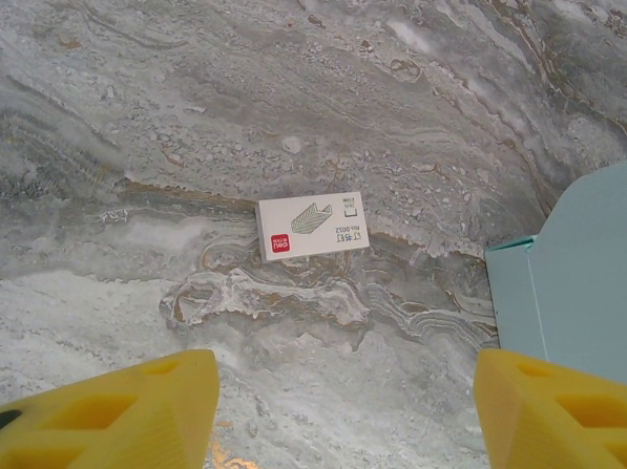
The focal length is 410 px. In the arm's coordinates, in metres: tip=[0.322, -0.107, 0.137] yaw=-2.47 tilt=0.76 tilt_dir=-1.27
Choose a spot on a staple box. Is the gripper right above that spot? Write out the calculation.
Staple box: pixel (312, 227)
Spot straight below the gripper: (268, 345)
Offset right in the image: about 0.018 m
Offset up in the image: about 0.058 m
Image right, in the arm's axes = (cos(yaw), sin(yaw)) = (cos(-2.47), sin(-2.47)) = (-0.783, -0.622)
Image up, in the arm's axes = (-sin(yaw), cos(yaw)) = (0.622, -0.783)
Move = offset right * image right + offset up * image up = 0.018 * (-0.783, -0.622) + 0.058 * (0.622, -0.783) = (0.022, -0.057) m
Target = tip + move = (0.322, -0.107) + (0.022, -0.057) = (0.344, -0.164) m
Length of the move = sqrt(0.022^2 + (-0.057)^2) = 0.061 m
Lined up (within 0.02 m)? 0.061 >= 0.02, so no
